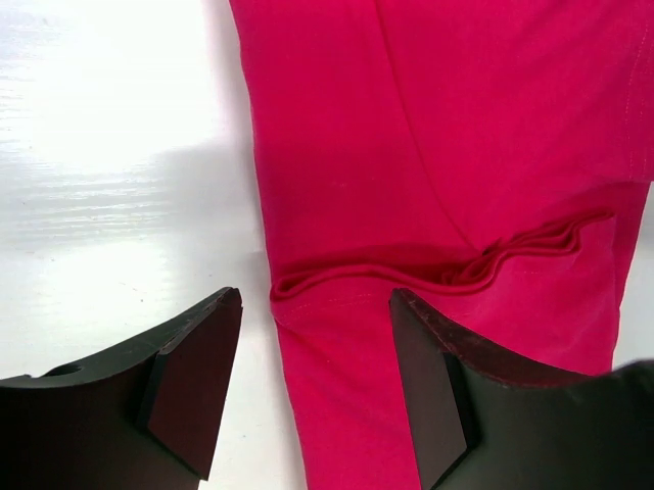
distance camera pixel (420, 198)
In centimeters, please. 19.8 centimeters, roughly.
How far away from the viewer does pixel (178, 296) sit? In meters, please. Close to 0.198 meters.
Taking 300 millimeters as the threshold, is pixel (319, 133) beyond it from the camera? no
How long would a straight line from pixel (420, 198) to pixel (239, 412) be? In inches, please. Looks like 6.2 inches.
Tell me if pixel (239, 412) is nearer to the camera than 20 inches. yes
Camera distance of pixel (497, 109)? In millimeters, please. The camera is 191 millimeters from pixel (497, 109).
